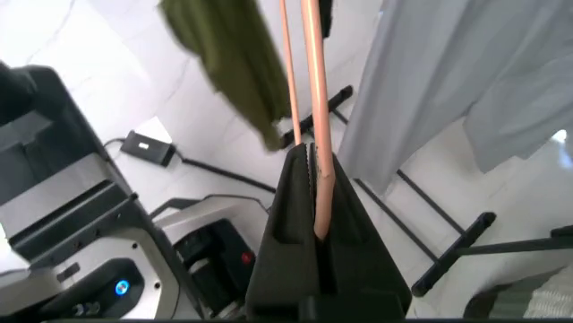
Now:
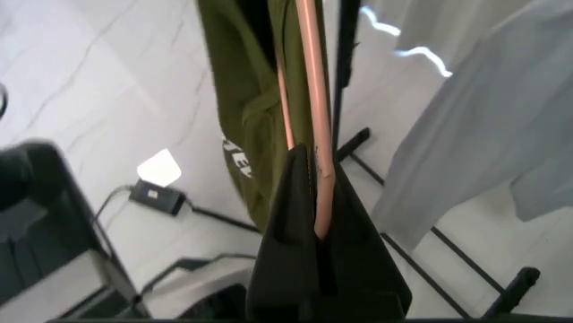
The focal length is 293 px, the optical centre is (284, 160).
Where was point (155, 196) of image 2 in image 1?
[146, 147]
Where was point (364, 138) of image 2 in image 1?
[347, 96]
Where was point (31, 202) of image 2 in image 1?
[37, 114]
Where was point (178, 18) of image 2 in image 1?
out of view
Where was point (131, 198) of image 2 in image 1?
[122, 150]
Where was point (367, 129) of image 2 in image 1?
[350, 87]
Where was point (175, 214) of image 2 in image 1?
[165, 165]
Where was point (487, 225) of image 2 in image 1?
[454, 176]
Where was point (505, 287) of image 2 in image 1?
[465, 229]
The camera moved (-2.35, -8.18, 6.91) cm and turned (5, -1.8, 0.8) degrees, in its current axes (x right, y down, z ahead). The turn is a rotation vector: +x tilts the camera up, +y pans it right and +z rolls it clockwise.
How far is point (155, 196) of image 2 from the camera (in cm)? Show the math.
Same point in image 1: (146, 147)
Lens distortion: small
Without the rotation = (146, 147) rotated by (-5, 1.8, -0.8) degrees = (157, 174)
Disparity in y = 174 - 196 = -22 px
Pixels from centre = 174 - 160 = 14 px
Depth = (focal length * move down - pixels from centre * move ahead) / disparity = (293 * (-8.18) - 14 * 6.91) / (-22) = (-2396.74 - 96.74) / (-22) = -2493.48 / (-22) = 113.3 cm
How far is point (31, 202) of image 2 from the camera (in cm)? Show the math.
Same point in image 1: (37, 114)
Lens distortion: small
Without the rotation = (37, 114) rotated by (-5, 1.8, -0.8) degrees = (54, 144)
Disparity in y = 144 - 202 = -58 px
Pixels from centre = 144 - 160 = -16 px
Depth = (focal length * move down - pixels from centre * move ahead) / disparity = (293 * (-8.18) - (-16) * 6.91) / (-58) = (-2396.74 - (-110.56)) / (-58) = -2286.18 / (-58) = 39.4 cm
